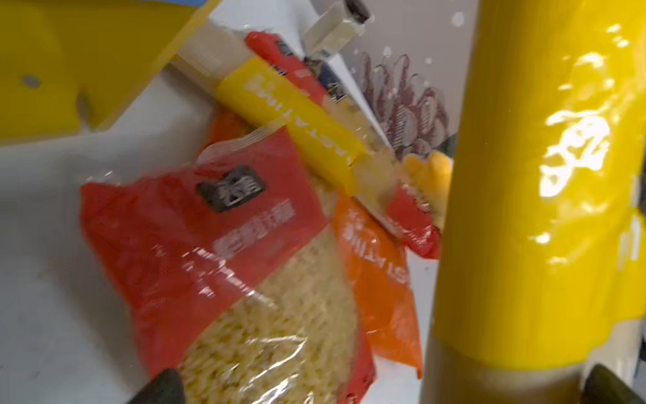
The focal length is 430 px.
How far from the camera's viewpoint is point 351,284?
1.352 ft

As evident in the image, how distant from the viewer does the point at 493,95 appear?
0.076 metres

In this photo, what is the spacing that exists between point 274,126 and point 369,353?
0.197 metres

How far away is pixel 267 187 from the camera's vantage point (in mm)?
316

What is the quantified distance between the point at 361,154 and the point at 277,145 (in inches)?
4.87

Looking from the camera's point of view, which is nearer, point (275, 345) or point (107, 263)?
point (107, 263)

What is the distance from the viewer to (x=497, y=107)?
7.6 centimetres

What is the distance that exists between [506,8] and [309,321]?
27.0 cm

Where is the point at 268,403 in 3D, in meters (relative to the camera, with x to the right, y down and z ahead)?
(-0.031, 0.113, 0.287)

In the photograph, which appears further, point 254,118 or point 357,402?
point 254,118

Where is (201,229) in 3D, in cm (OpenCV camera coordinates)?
(-6.9, 1.3, 26.7)

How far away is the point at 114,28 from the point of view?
29.8 centimetres

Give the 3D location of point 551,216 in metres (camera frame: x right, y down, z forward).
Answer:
(0.044, 0.003, 0.077)

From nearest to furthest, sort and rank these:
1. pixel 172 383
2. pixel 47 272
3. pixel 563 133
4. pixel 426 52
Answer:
pixel 563 133 < pixel 172 383 < pixel 47 272 < pixel 426 52

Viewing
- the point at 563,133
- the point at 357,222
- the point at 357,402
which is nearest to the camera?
the point at 563,133

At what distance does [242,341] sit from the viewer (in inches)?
11.19

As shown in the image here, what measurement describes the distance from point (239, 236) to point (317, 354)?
9.8 cm

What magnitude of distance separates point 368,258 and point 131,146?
23.0cm

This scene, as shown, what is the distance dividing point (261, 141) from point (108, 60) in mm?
117

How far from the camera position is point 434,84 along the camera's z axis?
72.4 cm

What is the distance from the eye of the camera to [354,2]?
1.942 feet

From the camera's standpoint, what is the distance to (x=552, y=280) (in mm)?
80

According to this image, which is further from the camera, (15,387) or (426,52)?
(426,52)
